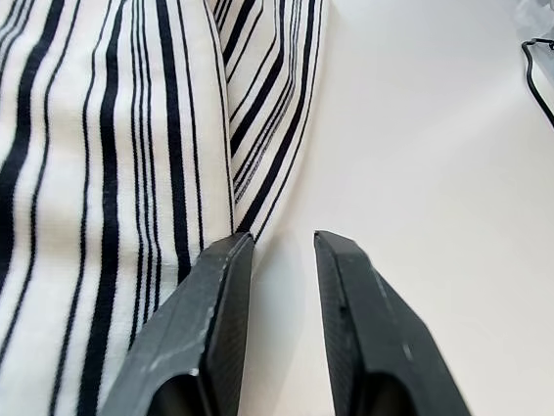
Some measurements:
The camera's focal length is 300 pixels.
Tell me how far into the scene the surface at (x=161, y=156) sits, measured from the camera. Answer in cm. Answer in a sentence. The camera is 10.1 cm from the surface at (x=161, y=156).
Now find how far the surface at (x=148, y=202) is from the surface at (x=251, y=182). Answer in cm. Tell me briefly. 3.7 cm
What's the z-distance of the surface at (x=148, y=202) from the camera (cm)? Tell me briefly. Somewhere near 9.3 cm.
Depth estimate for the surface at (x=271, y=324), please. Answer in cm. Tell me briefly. Roughly 9.6 cm from the viewpoint.
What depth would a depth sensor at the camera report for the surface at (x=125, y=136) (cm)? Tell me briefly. Close to 9.8 cm.
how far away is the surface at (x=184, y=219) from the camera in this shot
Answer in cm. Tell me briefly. 9.5 cm, roughly.
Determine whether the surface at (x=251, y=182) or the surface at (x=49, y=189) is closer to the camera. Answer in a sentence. The nearer one is the surface at (x=49, y=189).
